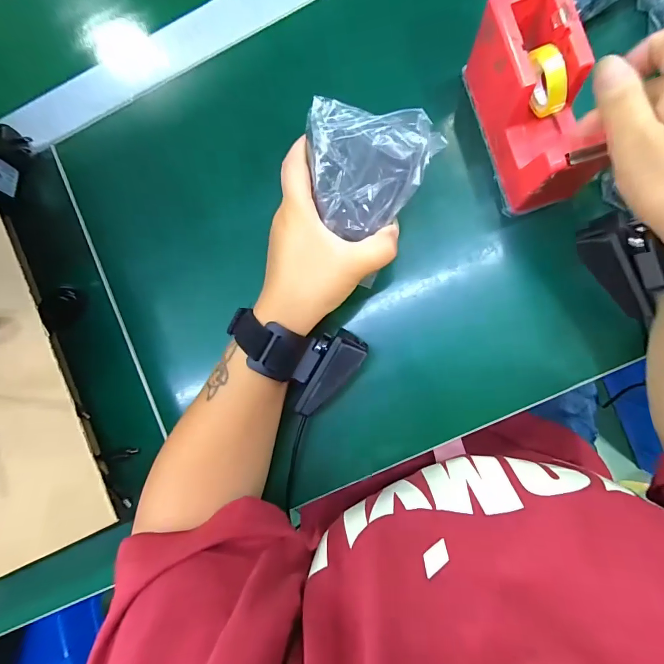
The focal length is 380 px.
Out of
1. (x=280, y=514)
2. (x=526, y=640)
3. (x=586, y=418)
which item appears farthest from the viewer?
(x=586, y=418)

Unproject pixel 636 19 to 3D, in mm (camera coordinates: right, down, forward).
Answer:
(256, -262, 300)

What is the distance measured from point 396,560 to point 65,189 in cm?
41.5

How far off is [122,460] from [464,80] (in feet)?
1.44

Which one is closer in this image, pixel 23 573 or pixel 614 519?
pixel 614 519

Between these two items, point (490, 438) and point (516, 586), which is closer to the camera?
point (516, 586)

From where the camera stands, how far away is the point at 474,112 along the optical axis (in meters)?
0.31

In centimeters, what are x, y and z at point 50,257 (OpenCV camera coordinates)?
(-25.8, -7.0, 35.3)

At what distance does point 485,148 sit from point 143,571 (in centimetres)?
38.4

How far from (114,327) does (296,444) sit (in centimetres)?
19.6

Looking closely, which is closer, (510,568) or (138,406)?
(510,568)

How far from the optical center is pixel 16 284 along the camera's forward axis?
0.29 m

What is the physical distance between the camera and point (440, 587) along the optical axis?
0.642ft

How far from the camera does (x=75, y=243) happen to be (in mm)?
353

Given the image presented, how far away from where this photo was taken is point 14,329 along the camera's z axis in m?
0.29

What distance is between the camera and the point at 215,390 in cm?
26.3

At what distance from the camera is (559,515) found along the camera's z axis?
0.732 ft

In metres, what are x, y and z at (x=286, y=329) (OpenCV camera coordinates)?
(-0.030, -0.003, 0.252)

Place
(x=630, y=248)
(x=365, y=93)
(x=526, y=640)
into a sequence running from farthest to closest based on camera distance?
(x=365, y=93) → (x=630, y=248) → (x=526, y=640)

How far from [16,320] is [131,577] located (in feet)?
0.65

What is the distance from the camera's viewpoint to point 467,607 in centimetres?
18.5

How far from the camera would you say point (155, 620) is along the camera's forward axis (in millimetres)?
199

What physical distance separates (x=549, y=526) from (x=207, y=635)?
0.19 m
